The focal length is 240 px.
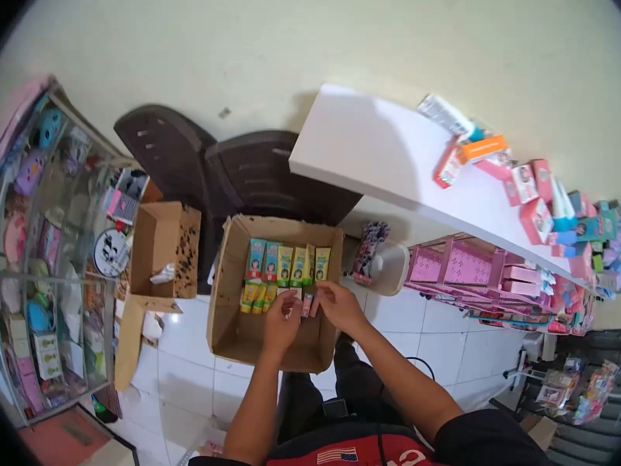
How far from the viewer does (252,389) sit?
362mm

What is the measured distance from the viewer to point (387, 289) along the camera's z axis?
1071 millimetres

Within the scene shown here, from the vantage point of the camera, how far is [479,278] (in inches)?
30.81

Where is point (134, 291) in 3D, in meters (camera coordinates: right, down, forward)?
(-0.626, 0.208, 0.658)

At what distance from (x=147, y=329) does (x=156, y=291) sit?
1.640ft

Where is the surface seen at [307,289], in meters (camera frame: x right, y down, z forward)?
(-0.010, 0.195, 0.814)

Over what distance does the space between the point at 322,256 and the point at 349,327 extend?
45.3 centimetres

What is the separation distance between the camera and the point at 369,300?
1.264m

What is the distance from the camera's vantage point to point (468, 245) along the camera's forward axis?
0.792 meters

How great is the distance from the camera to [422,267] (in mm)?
1040

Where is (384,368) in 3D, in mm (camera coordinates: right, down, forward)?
(127, 238, 356)

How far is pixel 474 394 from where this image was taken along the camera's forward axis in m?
1.263

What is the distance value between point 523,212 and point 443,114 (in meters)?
0.212

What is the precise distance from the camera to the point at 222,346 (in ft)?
1.975

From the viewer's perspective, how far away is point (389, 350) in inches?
15.07
